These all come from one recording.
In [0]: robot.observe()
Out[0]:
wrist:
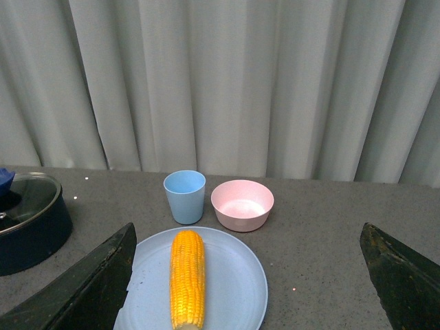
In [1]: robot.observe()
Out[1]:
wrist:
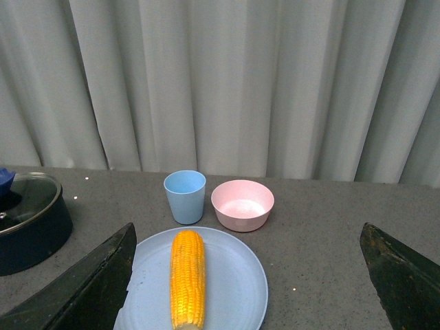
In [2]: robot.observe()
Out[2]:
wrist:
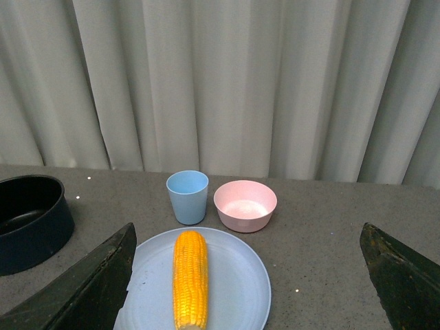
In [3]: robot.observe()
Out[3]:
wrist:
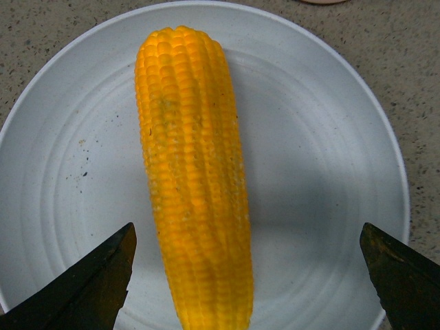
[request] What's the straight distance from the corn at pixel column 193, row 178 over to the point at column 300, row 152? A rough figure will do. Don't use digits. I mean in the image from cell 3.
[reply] eight centimetres
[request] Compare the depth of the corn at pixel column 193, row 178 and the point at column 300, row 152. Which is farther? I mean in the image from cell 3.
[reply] the point at column 300, row 152
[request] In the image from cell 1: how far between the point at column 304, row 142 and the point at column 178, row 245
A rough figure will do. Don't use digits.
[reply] thirty-seven centimetres
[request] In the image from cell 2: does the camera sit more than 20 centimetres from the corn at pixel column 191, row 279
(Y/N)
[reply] Y
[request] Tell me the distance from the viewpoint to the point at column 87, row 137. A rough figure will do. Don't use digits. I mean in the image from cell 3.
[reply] sixteen centimetres
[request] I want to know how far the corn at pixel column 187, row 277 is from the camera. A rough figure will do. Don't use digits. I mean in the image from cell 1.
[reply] thirty-seven centimetres
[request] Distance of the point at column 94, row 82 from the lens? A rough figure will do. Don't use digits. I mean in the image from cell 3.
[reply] sixteen centimetres
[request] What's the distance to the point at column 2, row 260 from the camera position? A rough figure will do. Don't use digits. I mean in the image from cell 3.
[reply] fourteen centimetres
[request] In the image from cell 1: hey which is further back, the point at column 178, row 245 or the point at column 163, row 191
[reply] the point at column 163, row 191
